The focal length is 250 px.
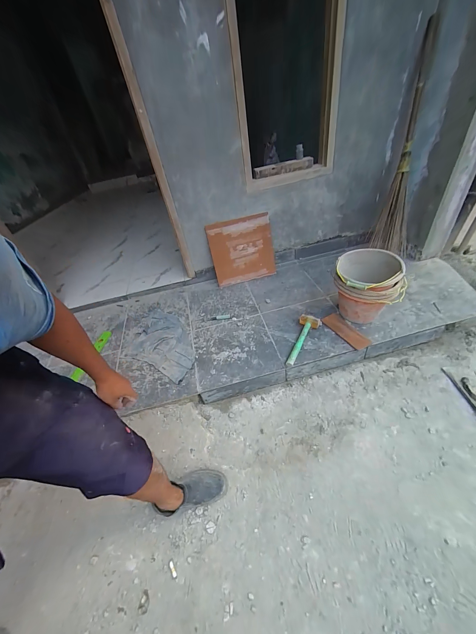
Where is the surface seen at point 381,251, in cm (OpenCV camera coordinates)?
(70.4, -32.0, 121.1)

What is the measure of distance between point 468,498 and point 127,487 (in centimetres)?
108.8

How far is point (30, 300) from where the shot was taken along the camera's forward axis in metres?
0.280

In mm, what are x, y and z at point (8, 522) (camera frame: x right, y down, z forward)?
(-823, 736, 884)

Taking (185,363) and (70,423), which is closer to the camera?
(70,423)

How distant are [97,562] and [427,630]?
968mm

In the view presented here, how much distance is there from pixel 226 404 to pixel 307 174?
1.386 m

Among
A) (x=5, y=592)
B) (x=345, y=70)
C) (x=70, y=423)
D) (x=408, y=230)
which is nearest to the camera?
(x=70, y=423)

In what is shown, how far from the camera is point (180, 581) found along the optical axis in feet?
2.455

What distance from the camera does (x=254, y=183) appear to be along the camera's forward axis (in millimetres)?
1464

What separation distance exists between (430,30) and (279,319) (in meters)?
1.483

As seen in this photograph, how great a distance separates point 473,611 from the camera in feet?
2.217

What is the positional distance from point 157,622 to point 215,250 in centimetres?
158.0

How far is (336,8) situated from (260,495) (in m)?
1.847

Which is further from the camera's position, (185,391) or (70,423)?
(185,391)

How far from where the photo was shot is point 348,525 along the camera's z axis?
80.5 centimetres

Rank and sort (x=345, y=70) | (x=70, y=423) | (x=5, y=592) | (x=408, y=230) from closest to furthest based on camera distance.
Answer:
(x=70, y=423), (x=5, y=592), (x=345, y=70), (x=408, y=230)

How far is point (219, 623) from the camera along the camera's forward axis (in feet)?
2.255

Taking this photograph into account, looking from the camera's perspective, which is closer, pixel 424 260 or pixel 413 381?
pixel 413 381

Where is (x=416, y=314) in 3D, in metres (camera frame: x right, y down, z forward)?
(0.916, -0.011, 1.266)

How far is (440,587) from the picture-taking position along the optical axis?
70.8 centimetres

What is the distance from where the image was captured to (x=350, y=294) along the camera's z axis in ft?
3.702

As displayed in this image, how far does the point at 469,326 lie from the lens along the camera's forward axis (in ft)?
4.373
